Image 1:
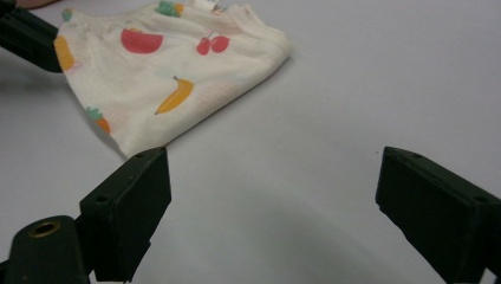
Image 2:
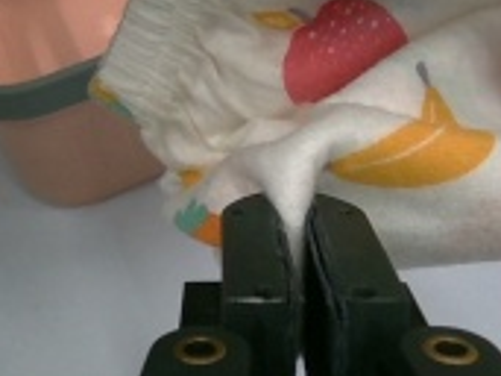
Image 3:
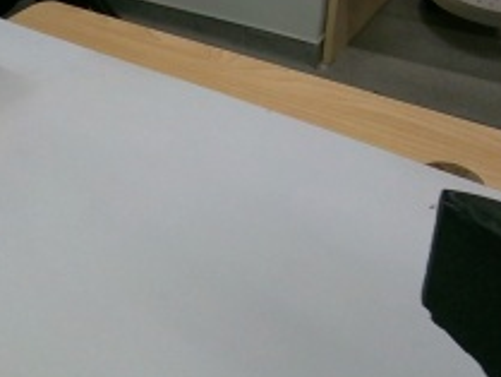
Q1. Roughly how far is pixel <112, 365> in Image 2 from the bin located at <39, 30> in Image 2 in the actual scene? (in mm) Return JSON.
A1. {"estimate_mm": 212}

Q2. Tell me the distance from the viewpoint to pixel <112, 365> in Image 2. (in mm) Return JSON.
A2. {"estimate_mm": 252}

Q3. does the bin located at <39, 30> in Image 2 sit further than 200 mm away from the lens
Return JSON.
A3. {"estimate": true}

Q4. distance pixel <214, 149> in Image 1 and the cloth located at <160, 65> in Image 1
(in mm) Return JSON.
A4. {"estimate_mm": 85}

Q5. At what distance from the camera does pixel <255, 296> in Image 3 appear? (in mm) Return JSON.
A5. {"estimate_mm": 322}

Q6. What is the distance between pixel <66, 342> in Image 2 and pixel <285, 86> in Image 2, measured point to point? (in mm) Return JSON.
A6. {"estimate_mm": 172}

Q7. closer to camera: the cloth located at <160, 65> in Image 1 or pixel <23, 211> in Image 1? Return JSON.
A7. {"estimate": "pixel <23, 211> in Image 1"}

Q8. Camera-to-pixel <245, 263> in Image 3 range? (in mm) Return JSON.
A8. {"estimate_mm": 340}

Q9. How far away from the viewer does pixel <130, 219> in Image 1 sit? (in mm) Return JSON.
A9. {"estimate_mm": 67}

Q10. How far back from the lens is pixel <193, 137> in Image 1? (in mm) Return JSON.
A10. {"estimate_mm": 166}

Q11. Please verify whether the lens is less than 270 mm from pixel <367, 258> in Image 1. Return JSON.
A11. {"estimate": true}

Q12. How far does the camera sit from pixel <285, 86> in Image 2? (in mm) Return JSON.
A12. {"estimate_mm": 135}

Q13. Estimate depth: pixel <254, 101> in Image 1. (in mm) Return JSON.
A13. {"estimate_mm": 183}

